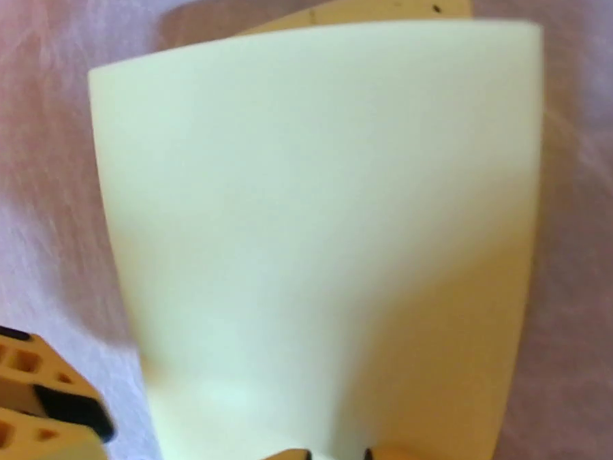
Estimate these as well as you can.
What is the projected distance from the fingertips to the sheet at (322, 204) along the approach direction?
Around 0.015 metres forward.
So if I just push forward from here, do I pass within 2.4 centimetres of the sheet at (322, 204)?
No.
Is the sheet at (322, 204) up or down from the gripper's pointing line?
Move the gripper up.
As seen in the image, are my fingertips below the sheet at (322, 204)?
Yes.
